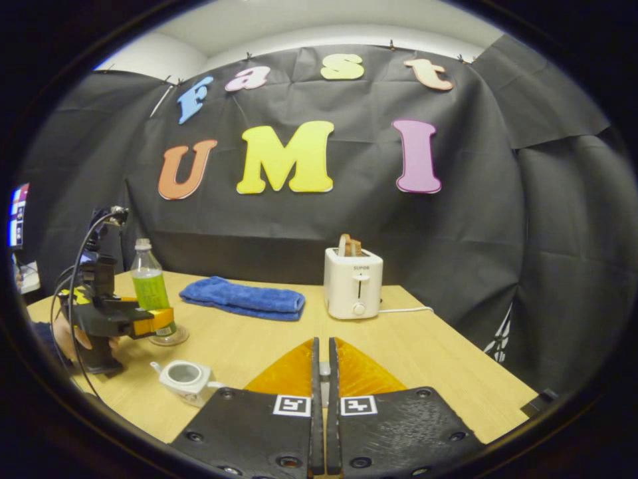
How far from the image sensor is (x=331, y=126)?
0.659 meters

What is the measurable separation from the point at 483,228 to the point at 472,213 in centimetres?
6.9

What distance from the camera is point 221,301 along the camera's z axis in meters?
0.494

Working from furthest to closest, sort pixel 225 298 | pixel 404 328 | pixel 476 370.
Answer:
pixel 225 298 → pixel 404 328 → pixel 476 370

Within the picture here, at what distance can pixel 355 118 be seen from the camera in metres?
0.644

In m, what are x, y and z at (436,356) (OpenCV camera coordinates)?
(0.197, 0.224, 0.268)

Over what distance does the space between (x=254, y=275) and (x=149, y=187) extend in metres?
0.733

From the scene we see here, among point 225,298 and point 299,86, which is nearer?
point 225,298

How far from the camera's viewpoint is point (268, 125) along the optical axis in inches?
27.51

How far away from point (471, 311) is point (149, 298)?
89.1cm

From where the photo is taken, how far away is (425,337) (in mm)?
340

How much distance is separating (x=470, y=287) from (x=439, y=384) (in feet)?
1.674

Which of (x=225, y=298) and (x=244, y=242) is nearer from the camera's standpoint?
(x=225, y=298)

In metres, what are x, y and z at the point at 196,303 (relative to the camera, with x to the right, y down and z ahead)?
(-0.337, 0.196, 0.489)

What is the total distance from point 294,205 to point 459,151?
2.001ft

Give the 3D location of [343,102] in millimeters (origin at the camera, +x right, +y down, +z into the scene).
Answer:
(90, -598, 653)

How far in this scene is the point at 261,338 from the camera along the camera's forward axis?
0.362 meters

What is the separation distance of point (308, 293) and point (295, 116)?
72.4 centimetres

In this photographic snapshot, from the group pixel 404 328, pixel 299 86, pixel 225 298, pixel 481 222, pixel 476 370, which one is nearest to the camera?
pixel 476 370

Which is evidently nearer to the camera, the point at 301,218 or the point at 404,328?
the point at 404,328

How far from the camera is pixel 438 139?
0.558m

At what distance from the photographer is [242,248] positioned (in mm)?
704

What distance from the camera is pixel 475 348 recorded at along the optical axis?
259 millimetres
